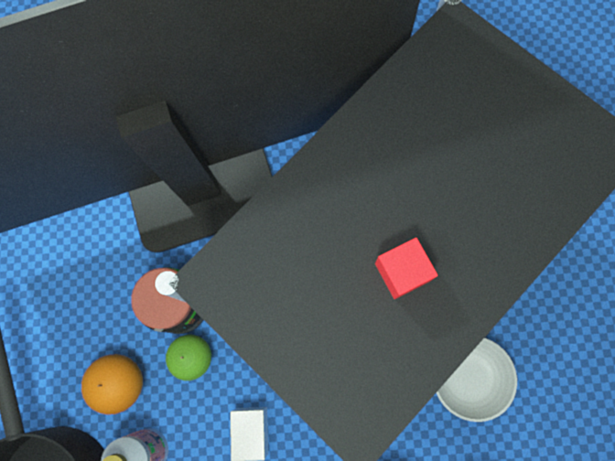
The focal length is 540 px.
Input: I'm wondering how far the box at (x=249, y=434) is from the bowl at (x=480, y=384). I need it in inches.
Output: 12.8 in
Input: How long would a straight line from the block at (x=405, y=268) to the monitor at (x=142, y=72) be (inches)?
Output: 12.1 in
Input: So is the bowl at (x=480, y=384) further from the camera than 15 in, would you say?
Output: Yes
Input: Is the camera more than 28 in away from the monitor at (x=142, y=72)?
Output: No
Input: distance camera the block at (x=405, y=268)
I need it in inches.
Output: 17.9 in
